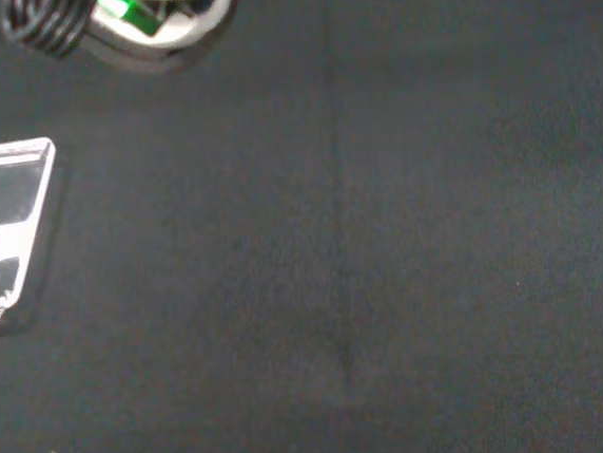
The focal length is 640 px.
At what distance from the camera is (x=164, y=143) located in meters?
0.33

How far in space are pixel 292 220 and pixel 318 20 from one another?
0.454 feet

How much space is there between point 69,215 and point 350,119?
0.15 m

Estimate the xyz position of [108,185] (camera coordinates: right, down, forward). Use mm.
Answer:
(-97, -21, 321)

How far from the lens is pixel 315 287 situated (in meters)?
0.27

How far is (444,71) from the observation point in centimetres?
32.8

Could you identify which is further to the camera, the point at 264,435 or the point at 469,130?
the point at 469,130

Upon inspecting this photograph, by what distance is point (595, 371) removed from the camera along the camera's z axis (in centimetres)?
23.1

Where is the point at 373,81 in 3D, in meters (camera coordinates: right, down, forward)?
(0.037, -0.075, 0.332)

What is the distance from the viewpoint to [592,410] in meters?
0.22

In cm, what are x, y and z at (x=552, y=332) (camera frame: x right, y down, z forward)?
(9.3, 3.9, 24.2)

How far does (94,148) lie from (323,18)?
147 mm

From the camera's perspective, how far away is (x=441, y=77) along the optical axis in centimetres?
32.6

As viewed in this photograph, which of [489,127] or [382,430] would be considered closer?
[382,430]

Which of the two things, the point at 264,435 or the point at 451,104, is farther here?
the point at 451,104

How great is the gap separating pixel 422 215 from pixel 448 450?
0.10 m

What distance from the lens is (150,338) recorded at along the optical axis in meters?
0.27

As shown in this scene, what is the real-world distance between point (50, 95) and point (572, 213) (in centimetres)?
28.2

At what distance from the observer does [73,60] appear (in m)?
0.38

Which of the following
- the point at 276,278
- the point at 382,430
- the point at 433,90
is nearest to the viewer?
the point at 382,430

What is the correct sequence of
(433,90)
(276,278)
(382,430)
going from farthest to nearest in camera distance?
(433,90) → (276,278) → (382,430)

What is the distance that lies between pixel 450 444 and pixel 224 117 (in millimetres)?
194

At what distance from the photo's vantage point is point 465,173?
0.951 feet
